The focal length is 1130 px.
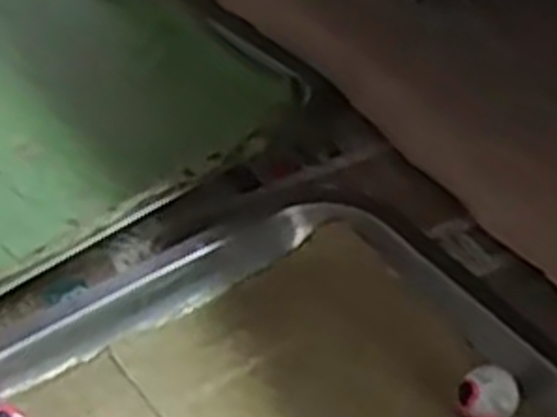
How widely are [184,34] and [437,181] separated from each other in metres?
0.17

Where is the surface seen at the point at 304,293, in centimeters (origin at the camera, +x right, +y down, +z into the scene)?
(1.1, 3.7, 49.1)

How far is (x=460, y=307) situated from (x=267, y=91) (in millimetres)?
164

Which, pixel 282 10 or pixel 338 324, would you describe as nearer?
pixel 338 324

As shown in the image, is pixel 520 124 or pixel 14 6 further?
pixel 14 6

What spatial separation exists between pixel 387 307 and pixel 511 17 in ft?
0.77

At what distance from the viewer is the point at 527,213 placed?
1.737ft

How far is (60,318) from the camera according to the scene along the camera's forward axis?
1.552ft

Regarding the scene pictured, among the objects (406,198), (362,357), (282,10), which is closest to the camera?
(362,357)

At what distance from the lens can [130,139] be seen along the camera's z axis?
56.8 cm

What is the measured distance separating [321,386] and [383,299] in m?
0.05

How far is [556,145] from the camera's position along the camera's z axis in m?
0.56

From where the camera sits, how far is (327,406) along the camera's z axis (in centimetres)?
45.2

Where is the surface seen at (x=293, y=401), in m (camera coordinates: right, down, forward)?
(0.006, 0.077, 0.456)

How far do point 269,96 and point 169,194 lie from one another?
8.1 centimetres

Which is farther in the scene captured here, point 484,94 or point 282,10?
point 282,10

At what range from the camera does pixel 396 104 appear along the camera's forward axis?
57.9 cm

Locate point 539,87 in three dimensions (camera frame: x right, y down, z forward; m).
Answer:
(0.134, -0.063, 0.593)

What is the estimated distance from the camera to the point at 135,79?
1.983 feet

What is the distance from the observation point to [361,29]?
63.3 centimetres

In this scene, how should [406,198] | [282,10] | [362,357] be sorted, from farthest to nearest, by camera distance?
[282,10], [406,198], [362,357]

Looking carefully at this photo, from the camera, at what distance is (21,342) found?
0.47 meters

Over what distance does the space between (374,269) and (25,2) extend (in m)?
0.32
